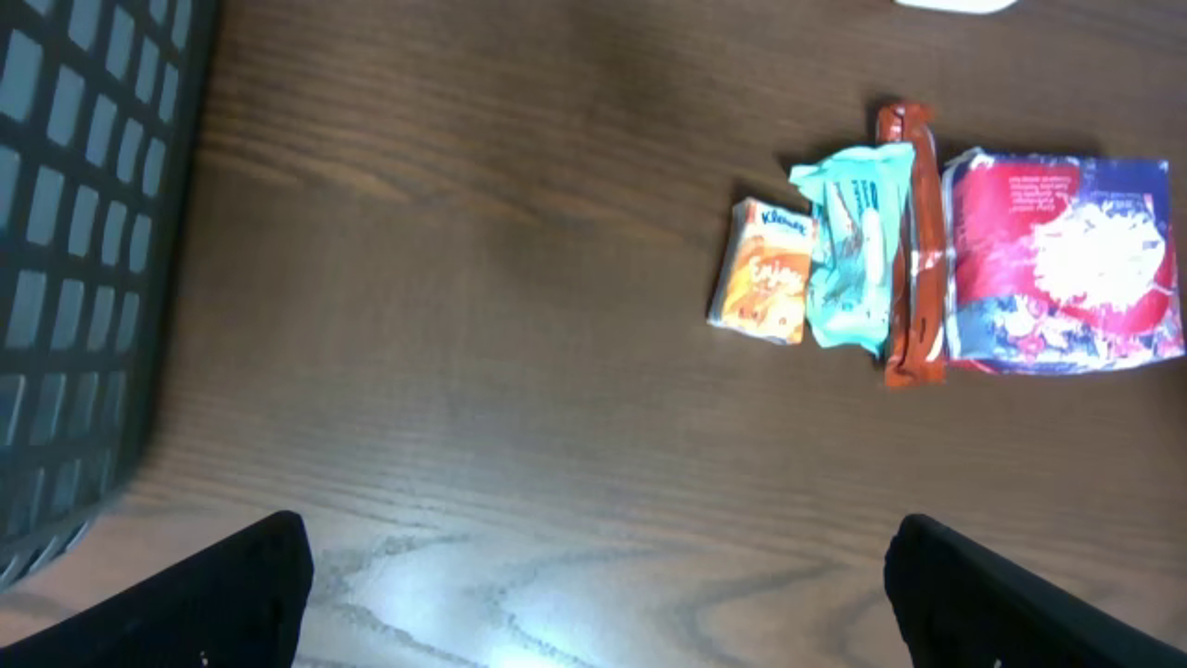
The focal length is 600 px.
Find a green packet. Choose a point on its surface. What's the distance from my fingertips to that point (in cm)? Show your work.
Where the fingertips would meet: pixel (592, 548), depth ≈ 9.5 cm
Green packet: pixel (855, 186), depth ≈ 33.7 cm
Forward = object depth - fingertip depth = 33.7 - 9.5 = 24.2 cm
Right of the fingertips ≈ 14.6 cm
Down from the fingertips ≈ -11.7 cm
Distance = √(forward² + right² + down²) = √(24.2² + 14.6² + (-11.7)²) = 30.6 cm
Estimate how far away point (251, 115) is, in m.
0.333
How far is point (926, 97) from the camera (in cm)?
39.3
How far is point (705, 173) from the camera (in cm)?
36.8
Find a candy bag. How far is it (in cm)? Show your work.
Position in the image: (1065, 271)
Edges: (1063, 159), (1066, 374)
Size in pixels = √((1066 - 1063)² + (374 - 159)²) = 215 px
Real size ≈ 12.4 cm
Distance = focal length · real size / size in pixels = 600 · 12.4 / 215 = 34.6 cm
